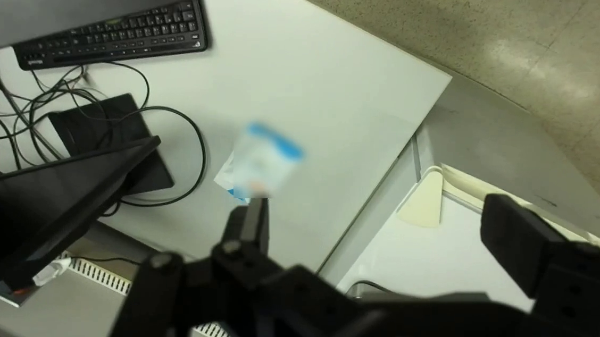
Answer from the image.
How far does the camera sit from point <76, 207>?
Estimated at 504 millimeters.
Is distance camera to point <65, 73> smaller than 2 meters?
Yes.
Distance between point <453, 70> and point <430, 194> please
Around 924 millimeters, point to point.
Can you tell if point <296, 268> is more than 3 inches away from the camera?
Yes.
